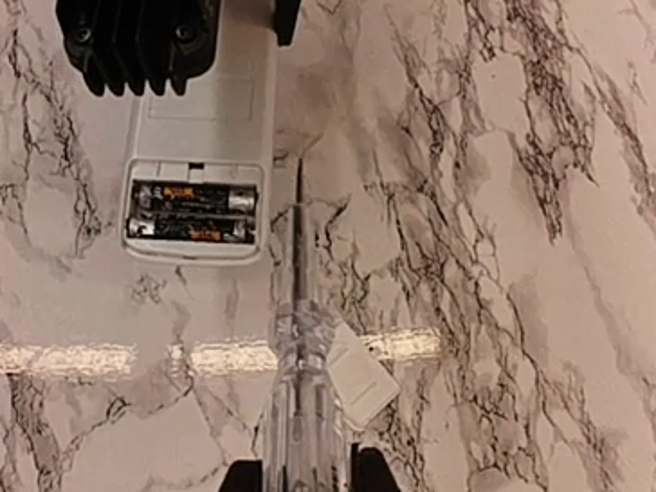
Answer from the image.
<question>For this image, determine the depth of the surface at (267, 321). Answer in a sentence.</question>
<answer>The distance between the lens and the surface at (267, 321) is 30.9 cm.</answer>
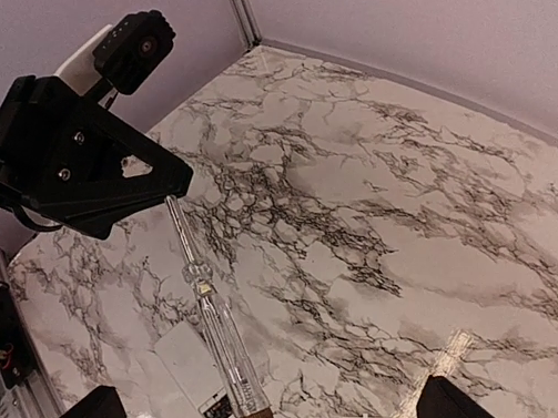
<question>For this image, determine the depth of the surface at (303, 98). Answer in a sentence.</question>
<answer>The distance between the lens and the surface at (303, 98) is 63.6 cm.</answer>
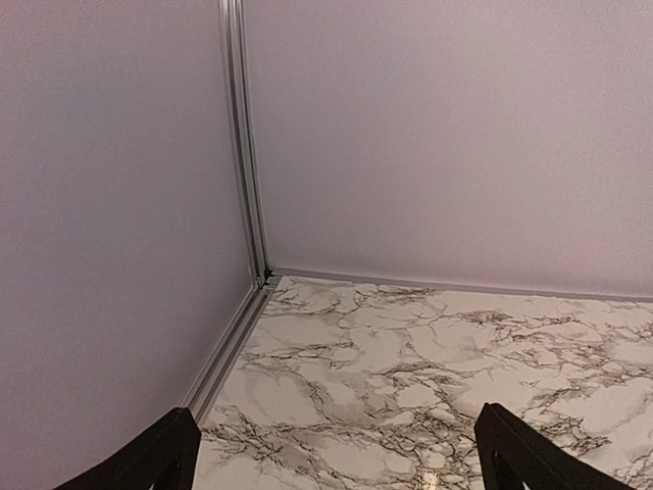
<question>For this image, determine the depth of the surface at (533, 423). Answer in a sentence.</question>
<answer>The distance between the lens and the surface at (533, 423) is 36.3 cm.</answer>
